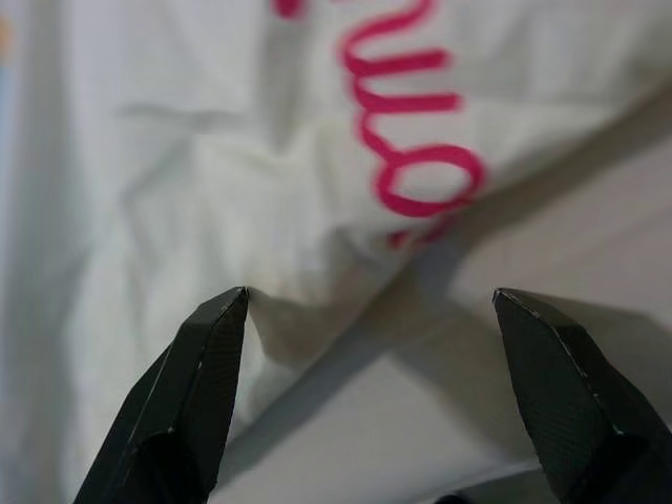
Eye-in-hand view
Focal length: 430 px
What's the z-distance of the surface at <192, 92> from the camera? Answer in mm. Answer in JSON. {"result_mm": 106}
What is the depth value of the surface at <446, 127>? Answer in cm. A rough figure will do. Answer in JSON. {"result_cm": 8}
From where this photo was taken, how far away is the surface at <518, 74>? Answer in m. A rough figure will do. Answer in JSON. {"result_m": 0.08}
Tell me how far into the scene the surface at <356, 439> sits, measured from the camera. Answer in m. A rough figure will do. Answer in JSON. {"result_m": 0.14}
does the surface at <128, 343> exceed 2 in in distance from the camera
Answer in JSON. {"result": true}
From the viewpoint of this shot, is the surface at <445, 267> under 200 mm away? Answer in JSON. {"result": true}
